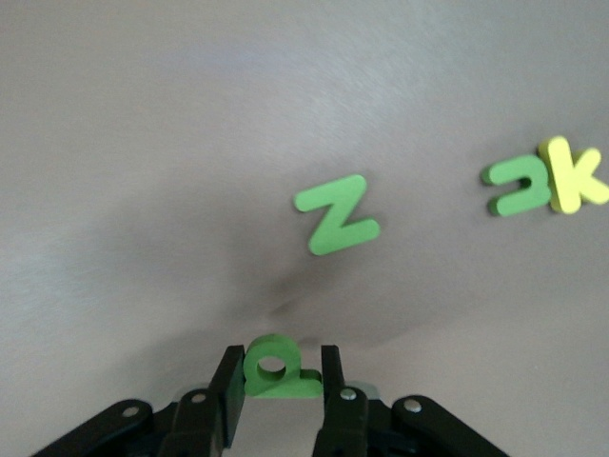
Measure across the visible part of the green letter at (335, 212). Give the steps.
Actual size: about 2.9 cm
Opposite edges: (326, 183), (347, 247)
Apparent size = sqrt((347 - 326)^2 + (247 - 183)^2) = 67 px
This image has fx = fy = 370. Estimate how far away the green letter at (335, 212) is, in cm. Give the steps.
Distance from the camera = focal length * actual size / apparent size = 370 * 2.9 / 67 = 16.0 cm
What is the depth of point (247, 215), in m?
0.166
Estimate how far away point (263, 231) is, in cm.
16.7
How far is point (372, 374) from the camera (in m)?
0.180
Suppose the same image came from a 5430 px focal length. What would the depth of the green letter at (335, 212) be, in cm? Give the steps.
Distance from the camera = focal length * actual size / apparent size = 5430 * 2.9 / 67 = 235.0 cm
